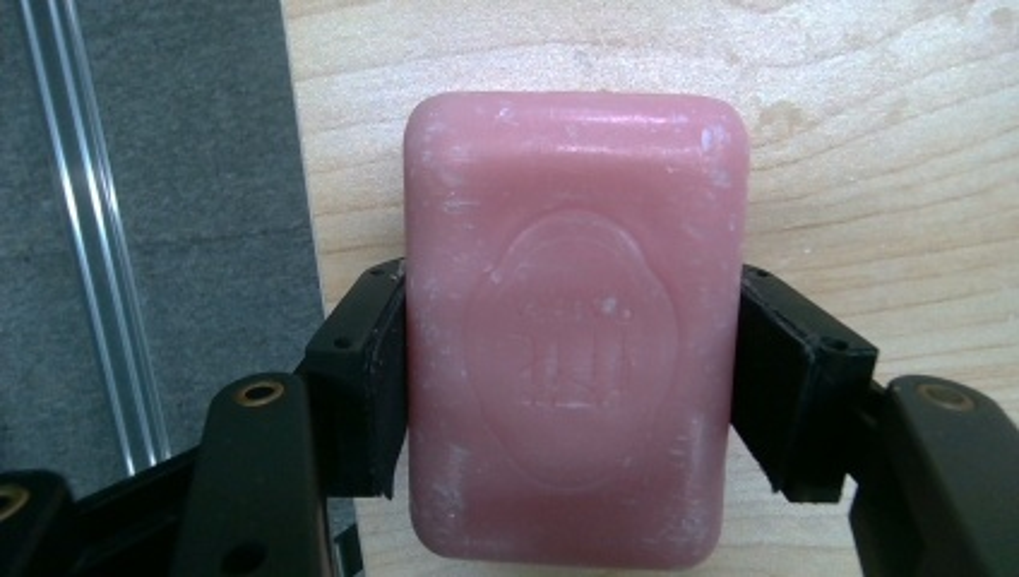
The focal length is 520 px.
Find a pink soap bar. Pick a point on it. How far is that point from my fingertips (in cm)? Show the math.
Where the fingertips would meet: pixel (554, 323), depth ≈ 11.4 cm
Pink soap bar: pixel (577, 188), depth ≈ 7.2 cm
Forward = object depth − fingertip depth = 7.2 − 11.4 = -4.2 cm
Right of the fingertips ≈ 0.0 cm
Down from the fingertips ≈ -2.1 cm
Total distance = √(forward² + right² + down²) = √((-4.2)² + 0.0² + (-2.1)²) = 4.7 cm
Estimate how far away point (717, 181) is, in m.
0.072
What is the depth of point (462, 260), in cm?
7.5
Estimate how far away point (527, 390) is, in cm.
7.7
